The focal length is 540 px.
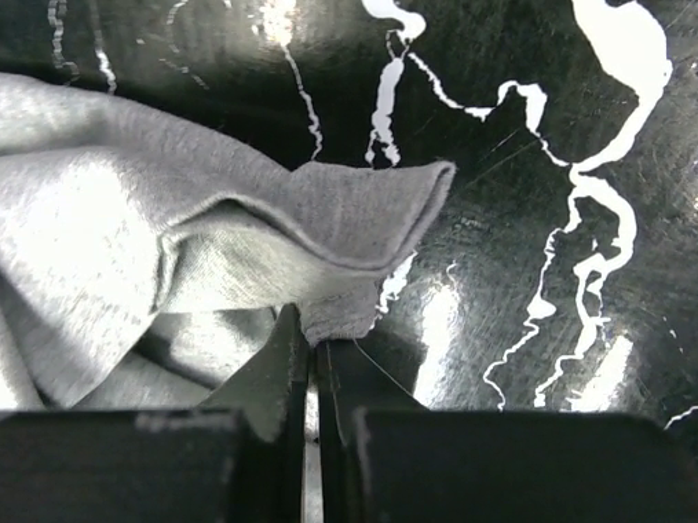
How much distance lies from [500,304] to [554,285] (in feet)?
0.051

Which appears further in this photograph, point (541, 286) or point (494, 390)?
point (494, 390)

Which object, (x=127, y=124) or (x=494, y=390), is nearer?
(x=127, y=124)

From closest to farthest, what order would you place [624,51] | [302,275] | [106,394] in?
1. [624,51]
2. [302,275]
3. [106,394]

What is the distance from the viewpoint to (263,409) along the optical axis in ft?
0.255

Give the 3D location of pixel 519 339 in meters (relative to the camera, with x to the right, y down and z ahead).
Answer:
(0.049, 0.022, 0.159)

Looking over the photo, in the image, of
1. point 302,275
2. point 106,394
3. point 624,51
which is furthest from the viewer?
point 106,394

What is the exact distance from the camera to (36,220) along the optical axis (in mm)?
133

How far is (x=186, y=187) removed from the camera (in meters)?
0.123

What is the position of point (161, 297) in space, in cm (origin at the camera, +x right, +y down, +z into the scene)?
(-4.9, 1.0, 13.9)

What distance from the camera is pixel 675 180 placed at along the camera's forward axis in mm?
120

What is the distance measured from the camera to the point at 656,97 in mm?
111

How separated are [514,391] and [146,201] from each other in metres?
0.123

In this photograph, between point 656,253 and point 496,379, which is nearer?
point 656,253

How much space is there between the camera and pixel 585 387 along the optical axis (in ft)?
0.536

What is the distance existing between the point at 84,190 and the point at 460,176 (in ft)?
0.301

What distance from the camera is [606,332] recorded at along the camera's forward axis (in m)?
0.150

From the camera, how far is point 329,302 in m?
0.134

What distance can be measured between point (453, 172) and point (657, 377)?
0.084 metres

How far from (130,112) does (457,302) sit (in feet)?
0.340

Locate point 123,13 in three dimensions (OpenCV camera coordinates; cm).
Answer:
(-5.6, -6.2, 12.8)

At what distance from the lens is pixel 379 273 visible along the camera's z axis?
126mm

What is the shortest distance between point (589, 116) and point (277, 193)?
0.072m
